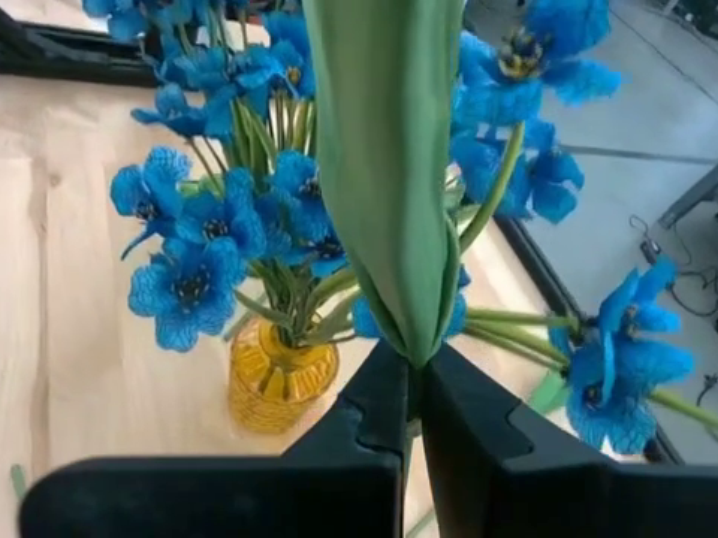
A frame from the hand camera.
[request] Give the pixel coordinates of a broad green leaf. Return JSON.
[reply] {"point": [407, 323]}
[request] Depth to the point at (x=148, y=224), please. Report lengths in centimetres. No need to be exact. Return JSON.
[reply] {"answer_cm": 15}
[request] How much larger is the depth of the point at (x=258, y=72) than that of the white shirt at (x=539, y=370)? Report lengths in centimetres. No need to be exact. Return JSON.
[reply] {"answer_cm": null}
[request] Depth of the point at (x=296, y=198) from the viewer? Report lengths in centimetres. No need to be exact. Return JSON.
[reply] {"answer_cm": 18}
